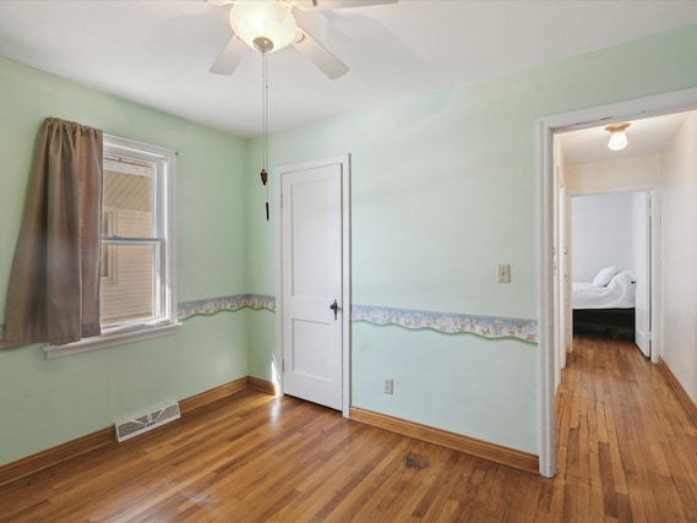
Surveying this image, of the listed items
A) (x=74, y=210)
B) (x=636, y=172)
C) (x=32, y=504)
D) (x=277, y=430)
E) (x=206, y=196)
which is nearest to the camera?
(x=32, y=504)

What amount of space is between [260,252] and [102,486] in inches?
84.8

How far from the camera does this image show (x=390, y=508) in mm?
1943

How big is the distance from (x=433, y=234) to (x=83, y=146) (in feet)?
8.11

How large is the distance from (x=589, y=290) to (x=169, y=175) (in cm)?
626

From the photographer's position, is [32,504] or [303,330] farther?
[303,330]

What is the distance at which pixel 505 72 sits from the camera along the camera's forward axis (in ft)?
7.74

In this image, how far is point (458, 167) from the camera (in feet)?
8.33

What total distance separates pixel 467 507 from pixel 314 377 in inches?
65.2

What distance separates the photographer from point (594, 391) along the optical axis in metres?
3.64

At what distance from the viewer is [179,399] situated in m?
3.10

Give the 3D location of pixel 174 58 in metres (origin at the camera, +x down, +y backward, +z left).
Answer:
(-1.20, -2.12, 1.03)

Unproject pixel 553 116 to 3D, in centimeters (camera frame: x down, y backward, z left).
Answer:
(-88, -222, -124)

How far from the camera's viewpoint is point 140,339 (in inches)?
111

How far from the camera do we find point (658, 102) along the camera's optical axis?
1.96 meters

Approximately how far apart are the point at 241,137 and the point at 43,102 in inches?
64.7

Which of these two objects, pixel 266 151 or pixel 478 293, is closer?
pixel 478 293

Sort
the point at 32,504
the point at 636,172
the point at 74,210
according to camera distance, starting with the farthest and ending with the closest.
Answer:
the point at 636,172, the point at 74,210, the point at 32,504

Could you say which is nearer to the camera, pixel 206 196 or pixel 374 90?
pixel 374 90

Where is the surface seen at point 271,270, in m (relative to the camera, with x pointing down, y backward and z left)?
(0.09, -3.55, 0.76)

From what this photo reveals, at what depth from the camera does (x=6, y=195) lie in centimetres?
215

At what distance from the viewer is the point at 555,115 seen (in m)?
2.22

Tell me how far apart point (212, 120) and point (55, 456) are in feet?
8.99
